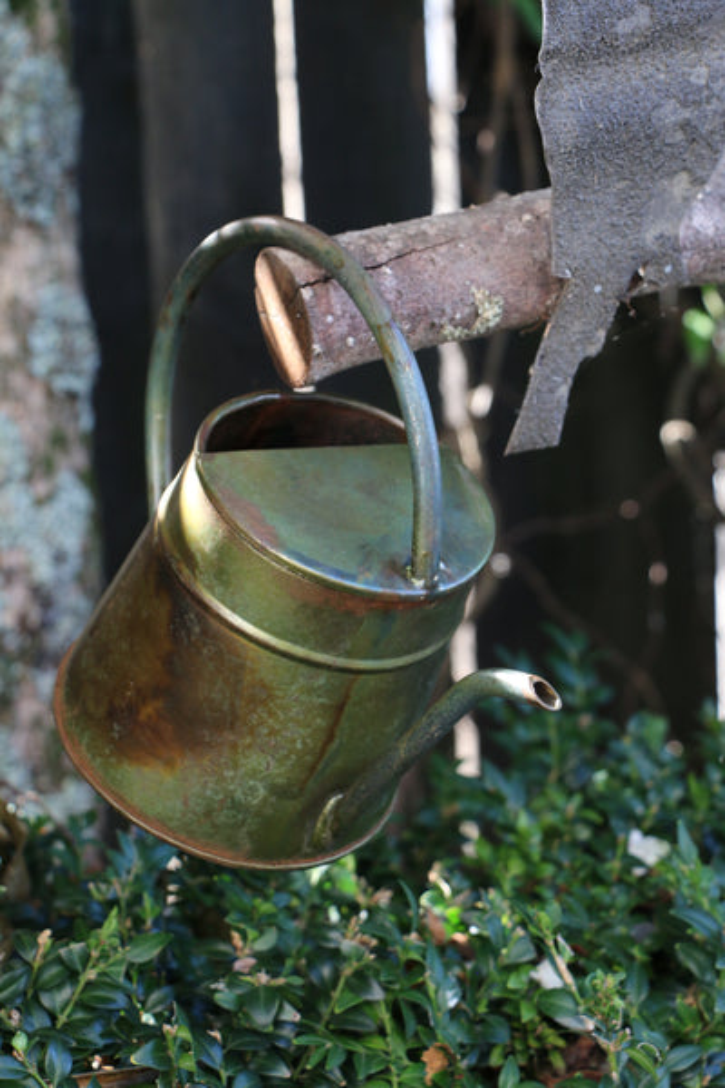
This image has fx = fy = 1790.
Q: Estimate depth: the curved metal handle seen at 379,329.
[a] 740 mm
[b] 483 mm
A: [a] 740 mm
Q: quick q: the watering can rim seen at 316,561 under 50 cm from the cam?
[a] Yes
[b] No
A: [b] No
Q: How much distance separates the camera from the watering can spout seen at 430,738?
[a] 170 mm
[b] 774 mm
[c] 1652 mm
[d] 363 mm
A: [b] 774 mm
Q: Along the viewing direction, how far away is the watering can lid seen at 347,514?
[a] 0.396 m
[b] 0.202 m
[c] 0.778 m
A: [c] 0.778 m
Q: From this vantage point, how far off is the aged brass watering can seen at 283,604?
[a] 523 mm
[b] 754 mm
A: [b] 754 mm
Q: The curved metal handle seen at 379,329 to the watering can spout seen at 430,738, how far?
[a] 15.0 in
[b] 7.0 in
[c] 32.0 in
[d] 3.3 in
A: [b] 7.0 in
